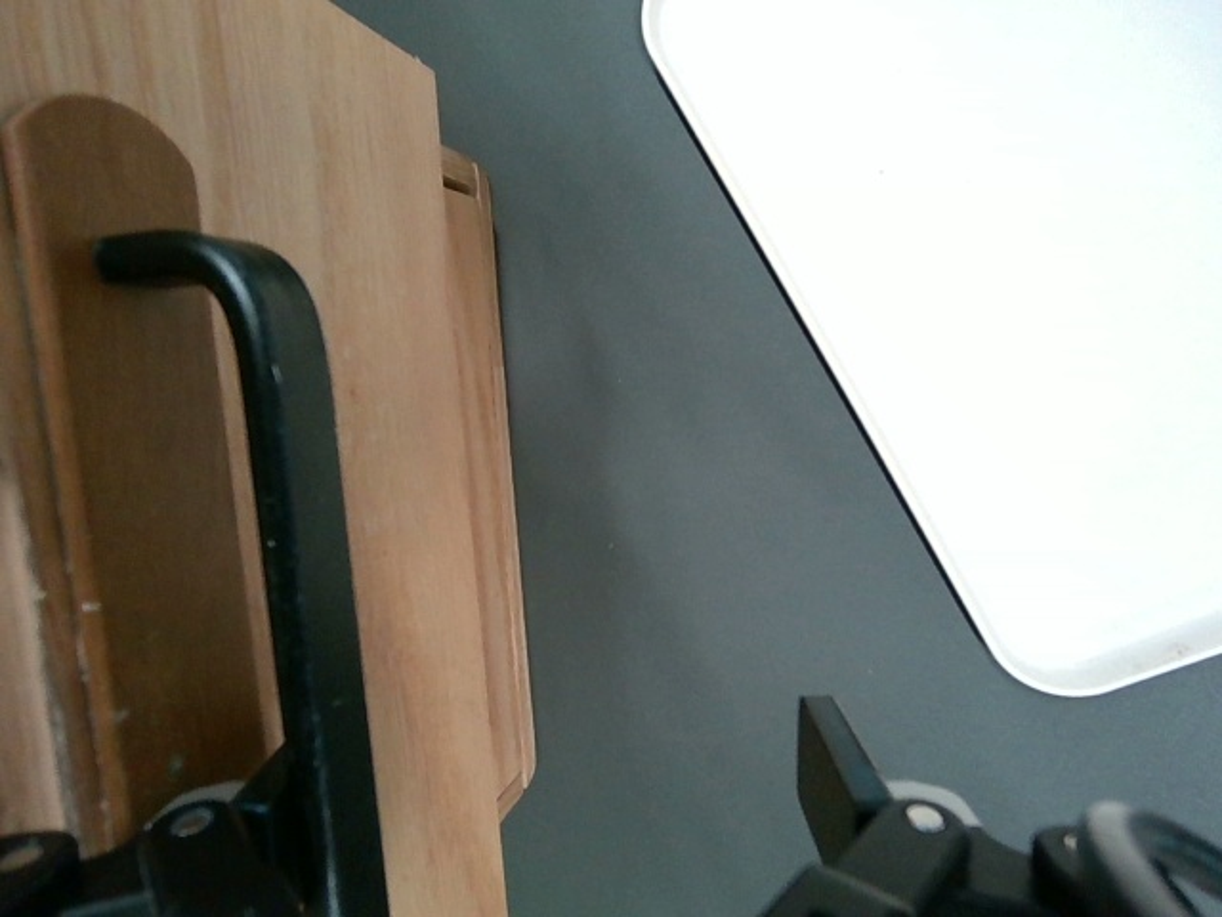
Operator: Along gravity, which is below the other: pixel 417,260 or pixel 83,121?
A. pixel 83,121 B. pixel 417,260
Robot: B. pixel 417,260
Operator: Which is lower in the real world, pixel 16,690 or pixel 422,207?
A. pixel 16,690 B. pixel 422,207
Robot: B. pixel 422,207
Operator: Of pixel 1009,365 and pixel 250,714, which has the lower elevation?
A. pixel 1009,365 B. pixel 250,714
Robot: A. pixel 1009,365
